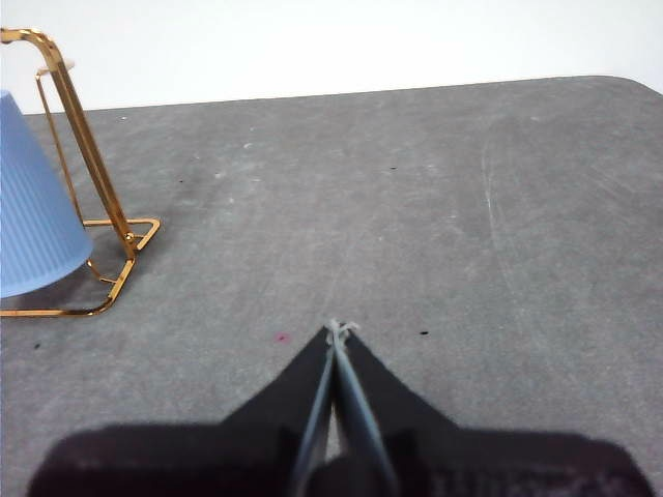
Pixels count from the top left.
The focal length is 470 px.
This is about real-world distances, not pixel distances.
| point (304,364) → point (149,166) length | 0.486 m |
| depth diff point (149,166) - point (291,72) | -0.175 m |
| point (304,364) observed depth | 0.102 m |
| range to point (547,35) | 0.673 m |
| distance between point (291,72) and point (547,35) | 0.373 m |
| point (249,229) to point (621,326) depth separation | 0.120 m |
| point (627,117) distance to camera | 0.553 m |
